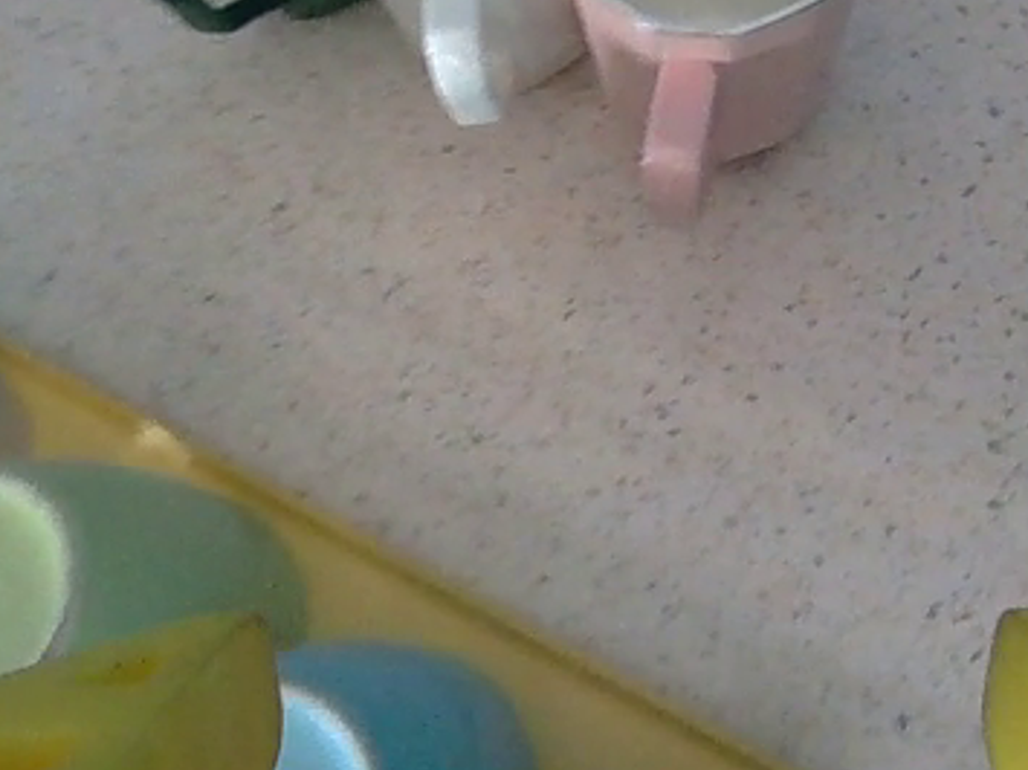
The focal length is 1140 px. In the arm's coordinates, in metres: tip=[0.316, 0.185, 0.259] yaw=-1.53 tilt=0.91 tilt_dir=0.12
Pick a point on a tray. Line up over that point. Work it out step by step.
Tray: pixel (618, 748)
Spot straight below the gripper: (711, 746)
Gap right in the image ~ -0.026 m
Gap up in the image ~ 0.000 m
Image right, in the arm's axes = (cos(yaw), sin(yaw)) = (cos(-1.53), sin(-1.53)) = (0.041, -0.999)
Image up, in the arm's axes = (-sin(yaw), cos(yaw)) = (0.999, 0.041)
Move = gap right * image right + gap up * image up = -0.026 * (0.041, -0.999) + 0.000 * (0.999, 0.041) = (-0.001, 0.026) m
New position = tip + move = (0.316, 0.185) + (-0.001, 0.026) = (0.315, 0.211) m
Distance to move = sqrt((-0.001)**2 + 0.026**2) = 0.026 m
Lined up before moving (within 0.02 m)? 0.026 >= 0.02, so no
